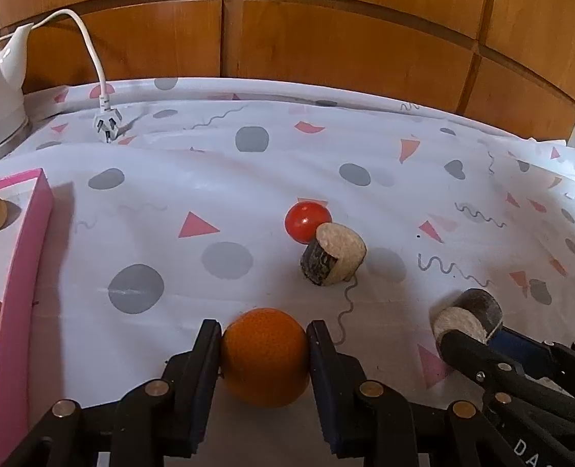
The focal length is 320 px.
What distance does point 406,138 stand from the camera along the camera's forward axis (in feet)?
1.001

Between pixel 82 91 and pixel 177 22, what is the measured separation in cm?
15.7

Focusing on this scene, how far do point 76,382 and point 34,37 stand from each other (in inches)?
18.93

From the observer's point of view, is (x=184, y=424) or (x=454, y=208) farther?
(x=454, y=208)

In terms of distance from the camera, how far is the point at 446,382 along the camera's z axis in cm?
13.9

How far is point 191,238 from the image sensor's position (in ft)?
0.624

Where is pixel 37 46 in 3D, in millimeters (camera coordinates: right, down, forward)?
(-357, -284, 287)

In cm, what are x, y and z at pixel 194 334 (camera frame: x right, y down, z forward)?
(-4.4, 4.8, 14.1)

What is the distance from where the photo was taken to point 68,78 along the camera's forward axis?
0.337 metres

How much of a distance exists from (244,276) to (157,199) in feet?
0.306

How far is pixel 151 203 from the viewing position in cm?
20.8

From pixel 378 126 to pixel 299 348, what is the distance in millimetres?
341

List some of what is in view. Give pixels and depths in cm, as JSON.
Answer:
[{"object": "patterned tablecloth", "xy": [173, 176], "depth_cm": 23.4}, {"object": "orange", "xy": [265, 362], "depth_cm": 10.0}, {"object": "red tomato", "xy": [306, 222], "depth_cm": 19.5}, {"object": "pink-rimmed box", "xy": [25, 278], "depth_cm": 12.4}]

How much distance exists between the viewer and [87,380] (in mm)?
109

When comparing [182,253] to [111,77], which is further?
[111,77]

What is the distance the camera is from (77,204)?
0.196m

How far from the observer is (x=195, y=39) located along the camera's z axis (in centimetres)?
34.9

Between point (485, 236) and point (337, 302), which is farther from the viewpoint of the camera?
point (485, 236)
